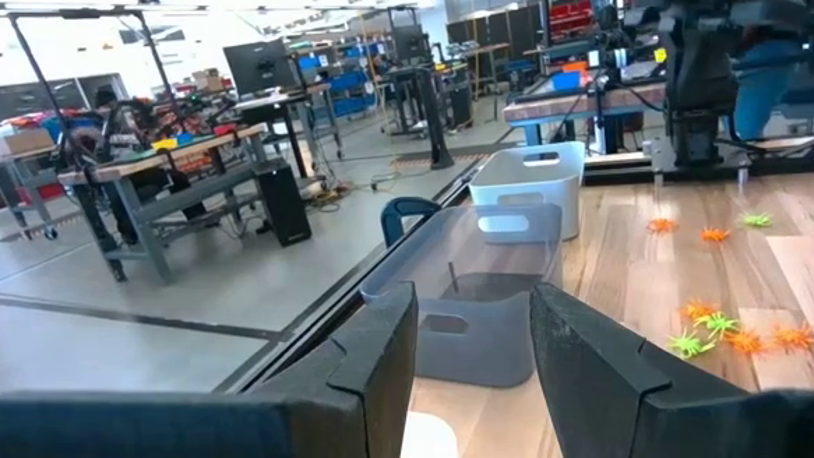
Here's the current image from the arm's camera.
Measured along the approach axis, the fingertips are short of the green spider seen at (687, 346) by 0.199 m.
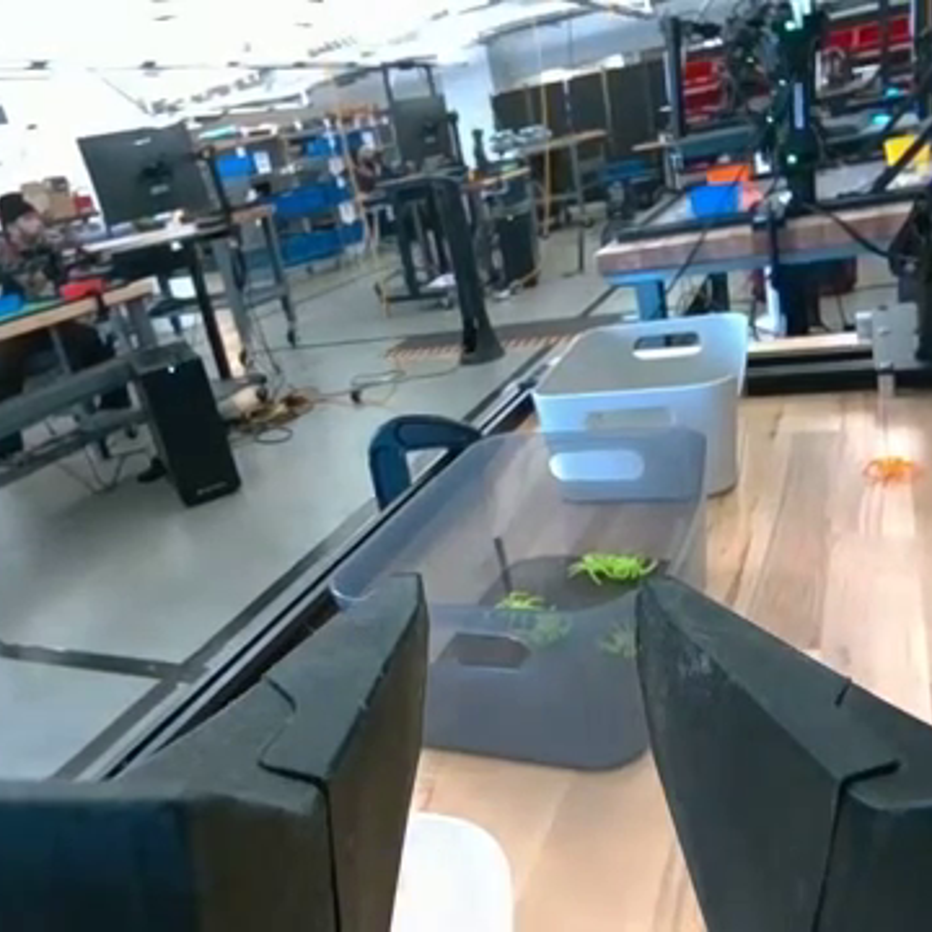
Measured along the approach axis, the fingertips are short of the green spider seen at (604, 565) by 0.344 m.
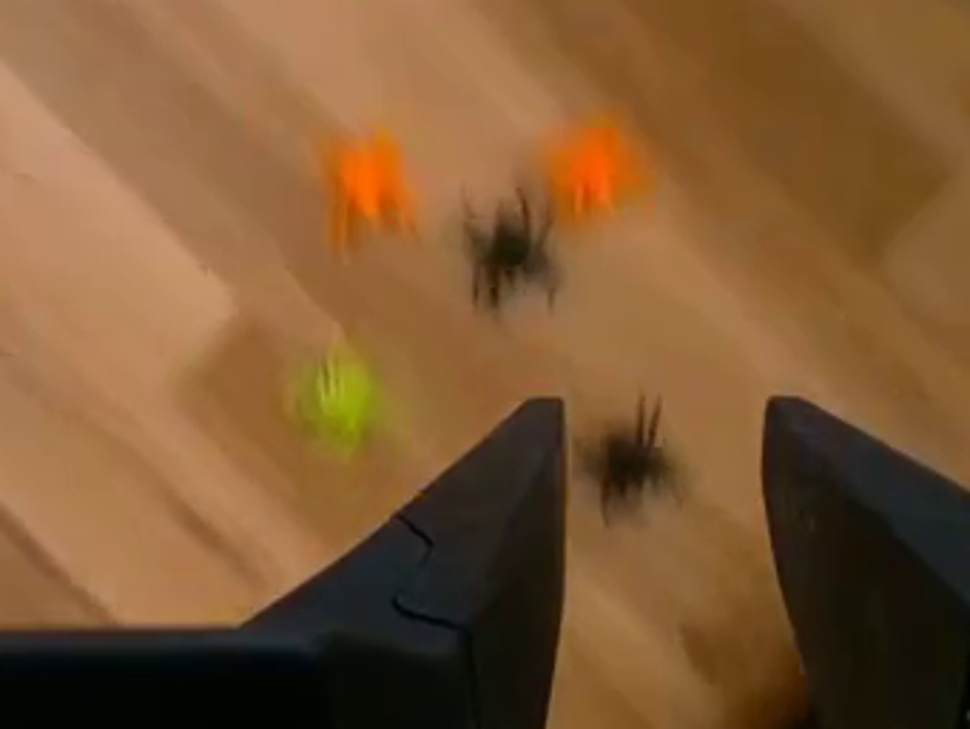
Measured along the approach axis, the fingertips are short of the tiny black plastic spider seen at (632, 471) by 0.123 m.
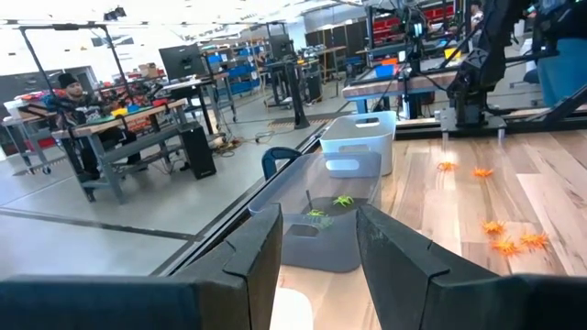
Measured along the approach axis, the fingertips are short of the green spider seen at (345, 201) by 0.342 m.
